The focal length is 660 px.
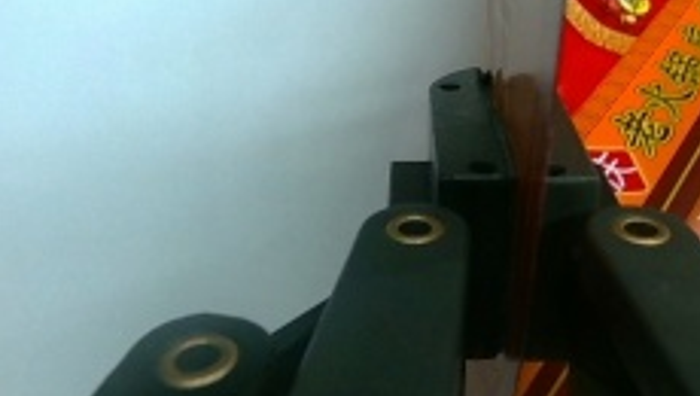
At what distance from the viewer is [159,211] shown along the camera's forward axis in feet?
0.426

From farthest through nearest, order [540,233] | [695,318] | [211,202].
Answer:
[211,202] > [540,233] > [695,318]

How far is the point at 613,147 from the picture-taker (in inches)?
4.69

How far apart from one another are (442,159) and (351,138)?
0.172 ft

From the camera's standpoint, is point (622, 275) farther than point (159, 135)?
No

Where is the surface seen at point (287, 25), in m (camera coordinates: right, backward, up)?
(-0.014, -0.154, 0.040)

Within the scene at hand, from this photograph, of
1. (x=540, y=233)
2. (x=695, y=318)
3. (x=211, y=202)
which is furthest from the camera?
(x=211, y=202)

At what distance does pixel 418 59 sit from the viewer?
153 millimetres

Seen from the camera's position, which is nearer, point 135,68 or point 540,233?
point 540,233

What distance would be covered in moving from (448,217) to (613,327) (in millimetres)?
23

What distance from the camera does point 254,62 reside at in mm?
148

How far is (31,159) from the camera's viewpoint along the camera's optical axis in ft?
0.438

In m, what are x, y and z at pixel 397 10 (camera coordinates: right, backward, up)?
(0.012, -0.159, 0.046)

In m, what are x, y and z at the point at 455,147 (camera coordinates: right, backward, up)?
(0.015, -0.093, 0.007)

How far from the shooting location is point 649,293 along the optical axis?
0.063 meters

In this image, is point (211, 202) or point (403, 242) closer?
point (403, 242)

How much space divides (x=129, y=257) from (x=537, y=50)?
0.082 metres

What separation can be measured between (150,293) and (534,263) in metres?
0.070

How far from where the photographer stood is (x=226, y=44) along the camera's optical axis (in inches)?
5.89

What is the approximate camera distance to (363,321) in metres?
0.064

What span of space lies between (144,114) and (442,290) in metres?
0.091

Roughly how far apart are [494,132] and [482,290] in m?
0.025

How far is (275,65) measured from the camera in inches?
5.83
